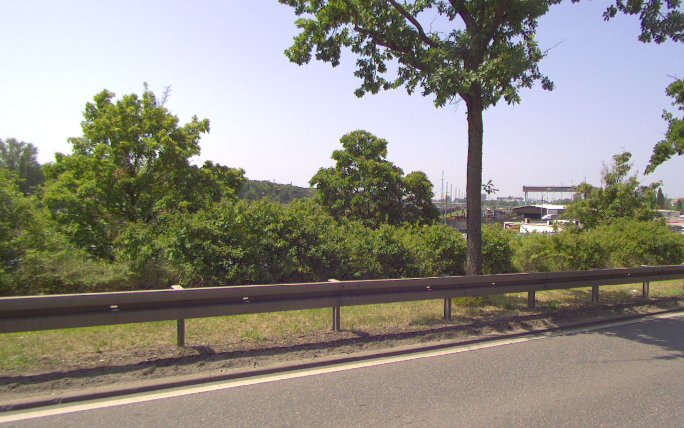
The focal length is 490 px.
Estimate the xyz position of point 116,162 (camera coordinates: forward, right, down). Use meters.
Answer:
(11.74, -5.38, -1.19)

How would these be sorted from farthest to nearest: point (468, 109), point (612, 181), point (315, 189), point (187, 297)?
point (612, 181) > point (315, 189) > point (468, 109) > point (187, 297)

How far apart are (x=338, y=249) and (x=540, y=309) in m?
4.35

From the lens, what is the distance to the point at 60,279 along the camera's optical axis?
8.02 meters

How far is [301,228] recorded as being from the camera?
10464 millimetres

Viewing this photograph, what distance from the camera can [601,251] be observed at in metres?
16.9

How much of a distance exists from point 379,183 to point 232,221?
8.40m

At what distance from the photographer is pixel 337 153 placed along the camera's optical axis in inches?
723

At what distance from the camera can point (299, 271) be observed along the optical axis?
33.9 feet

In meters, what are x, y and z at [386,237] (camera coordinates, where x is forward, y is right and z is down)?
(11.84, 1.09, 0.55)

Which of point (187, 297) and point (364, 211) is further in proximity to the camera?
point (364, 211)

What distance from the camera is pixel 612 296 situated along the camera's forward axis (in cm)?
1008

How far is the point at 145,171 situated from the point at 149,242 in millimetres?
1899

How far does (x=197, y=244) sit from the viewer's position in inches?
371

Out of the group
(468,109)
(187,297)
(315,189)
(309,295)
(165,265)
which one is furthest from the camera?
(315,189)

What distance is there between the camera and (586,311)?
27.2 feet

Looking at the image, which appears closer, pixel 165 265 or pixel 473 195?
pixel 473 195

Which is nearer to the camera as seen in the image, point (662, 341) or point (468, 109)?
point (662, 341)

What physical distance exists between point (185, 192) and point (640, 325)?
916 cm

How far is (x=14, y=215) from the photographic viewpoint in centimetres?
858

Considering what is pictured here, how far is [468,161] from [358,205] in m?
11.7

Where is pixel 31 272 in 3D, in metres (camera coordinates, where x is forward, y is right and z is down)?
(7.85, -5.00, 0.90)

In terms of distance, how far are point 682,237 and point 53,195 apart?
26.4 m
